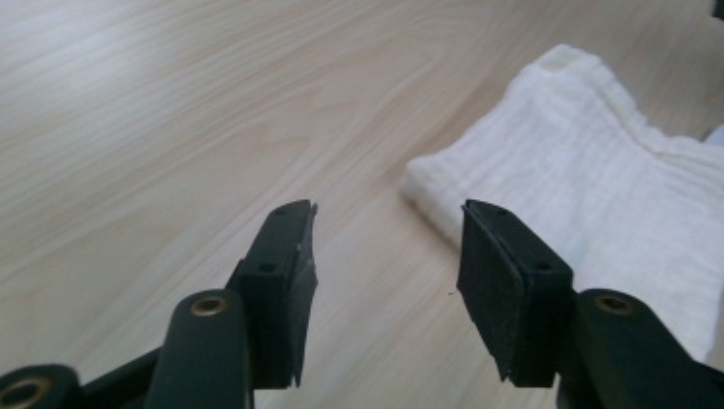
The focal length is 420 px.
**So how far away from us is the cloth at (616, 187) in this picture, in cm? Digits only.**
22.5

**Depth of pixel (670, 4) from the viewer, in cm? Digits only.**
39.1

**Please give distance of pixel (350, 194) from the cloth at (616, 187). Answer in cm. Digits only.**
14.0

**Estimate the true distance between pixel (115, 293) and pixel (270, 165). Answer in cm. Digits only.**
8.7

